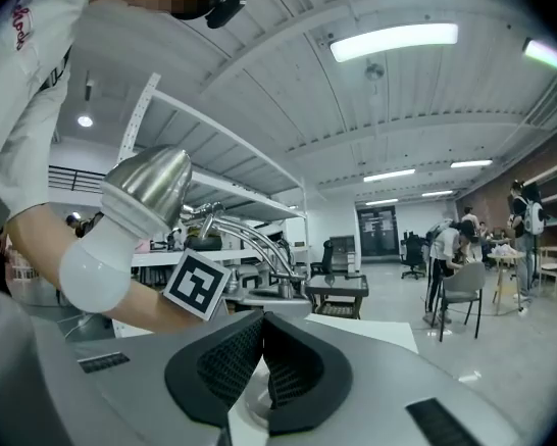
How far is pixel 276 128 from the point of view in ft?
7.515

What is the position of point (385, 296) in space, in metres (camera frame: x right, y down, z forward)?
(2.032, 1.341, 2.420)

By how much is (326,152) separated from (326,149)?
0.436m

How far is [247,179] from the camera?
5.790 ft

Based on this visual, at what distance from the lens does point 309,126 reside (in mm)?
2285

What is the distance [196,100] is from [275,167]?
1.335 meters

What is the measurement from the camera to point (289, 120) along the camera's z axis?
2.151 metres

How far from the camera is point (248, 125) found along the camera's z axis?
2152 millimetres

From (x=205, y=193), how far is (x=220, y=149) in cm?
43.4

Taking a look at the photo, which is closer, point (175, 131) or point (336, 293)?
point (175, 131)

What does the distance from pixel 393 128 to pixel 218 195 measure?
279.8 centimetres

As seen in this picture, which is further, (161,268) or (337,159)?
(337,159)

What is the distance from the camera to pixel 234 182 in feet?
5.931

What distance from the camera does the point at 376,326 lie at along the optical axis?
16.51 inches

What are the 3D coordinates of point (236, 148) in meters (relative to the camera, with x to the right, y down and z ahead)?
(-0.338, -0.615, 1.168)

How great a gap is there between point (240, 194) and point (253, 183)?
0.924 m

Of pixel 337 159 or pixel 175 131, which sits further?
pixel 337 159

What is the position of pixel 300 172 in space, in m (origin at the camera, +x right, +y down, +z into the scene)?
(0.554, -1.250, 3.764)

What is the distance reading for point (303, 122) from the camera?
87.07 inches

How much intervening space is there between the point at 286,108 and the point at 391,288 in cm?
389.9

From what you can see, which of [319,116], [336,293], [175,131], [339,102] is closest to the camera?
[175,131]

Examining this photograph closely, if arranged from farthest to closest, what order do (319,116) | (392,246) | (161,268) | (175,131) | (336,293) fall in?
(392,246), (161,268), (319,116), (336,293), (175,131)

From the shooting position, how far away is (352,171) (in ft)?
12.778
